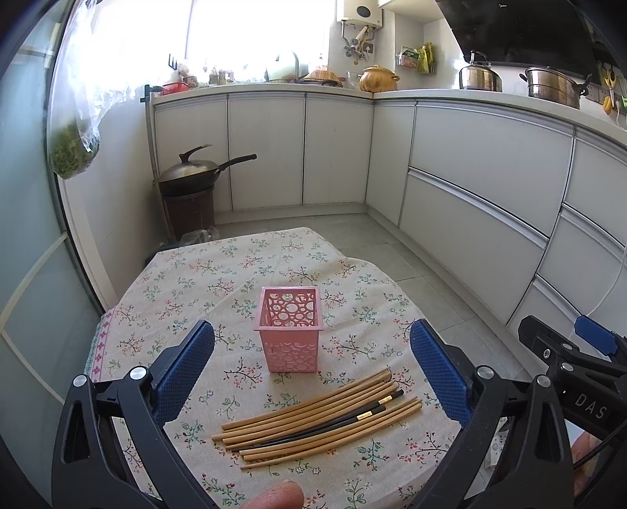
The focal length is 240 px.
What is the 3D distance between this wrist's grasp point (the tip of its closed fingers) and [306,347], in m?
0.168

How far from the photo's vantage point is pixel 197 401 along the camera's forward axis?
0.252 m

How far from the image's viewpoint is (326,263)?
536mm

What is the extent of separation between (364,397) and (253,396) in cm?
14.6

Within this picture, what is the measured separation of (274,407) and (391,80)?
148.5 cm

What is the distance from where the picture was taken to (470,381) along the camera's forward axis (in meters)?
0.062

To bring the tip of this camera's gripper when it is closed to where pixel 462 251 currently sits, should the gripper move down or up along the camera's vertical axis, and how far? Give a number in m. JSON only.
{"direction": "up", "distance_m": 0.050}

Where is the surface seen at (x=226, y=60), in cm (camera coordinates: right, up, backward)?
(-63.0, 141.6, -124.1)

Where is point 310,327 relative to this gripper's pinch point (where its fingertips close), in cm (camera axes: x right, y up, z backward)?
(-0.4, -4.5, -13.0)

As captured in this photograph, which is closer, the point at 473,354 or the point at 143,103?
the point at 473,354

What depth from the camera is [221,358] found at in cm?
32.0

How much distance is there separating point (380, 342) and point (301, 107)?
1.182 m

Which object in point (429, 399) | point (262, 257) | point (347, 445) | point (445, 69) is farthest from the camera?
point (445, 69)

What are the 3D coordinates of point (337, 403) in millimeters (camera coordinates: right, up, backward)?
(30, -189, -267)

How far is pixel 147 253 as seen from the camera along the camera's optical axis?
35.31 inches

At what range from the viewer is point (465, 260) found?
767 millimetres

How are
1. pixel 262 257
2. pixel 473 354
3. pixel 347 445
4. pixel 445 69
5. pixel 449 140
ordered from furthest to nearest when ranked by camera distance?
pixel 445 69
pixel 449 140
pixel 473 354
pixel 262 257
pixel 347 445

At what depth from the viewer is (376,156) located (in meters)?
1.267

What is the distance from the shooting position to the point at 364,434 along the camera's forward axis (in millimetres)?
228

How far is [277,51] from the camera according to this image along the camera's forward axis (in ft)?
3.653

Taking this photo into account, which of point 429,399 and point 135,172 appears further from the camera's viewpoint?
point 135,172

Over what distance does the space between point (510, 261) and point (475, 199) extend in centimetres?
24.8

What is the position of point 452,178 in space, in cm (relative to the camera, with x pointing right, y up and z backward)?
(52.1, 29.0, -76.8)

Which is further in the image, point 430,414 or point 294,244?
point 294,244

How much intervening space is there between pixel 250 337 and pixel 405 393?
250 mm

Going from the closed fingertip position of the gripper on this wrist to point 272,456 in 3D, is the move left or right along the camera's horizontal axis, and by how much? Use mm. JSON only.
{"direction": "left", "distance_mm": 46}

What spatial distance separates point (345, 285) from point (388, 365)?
0.671 ft
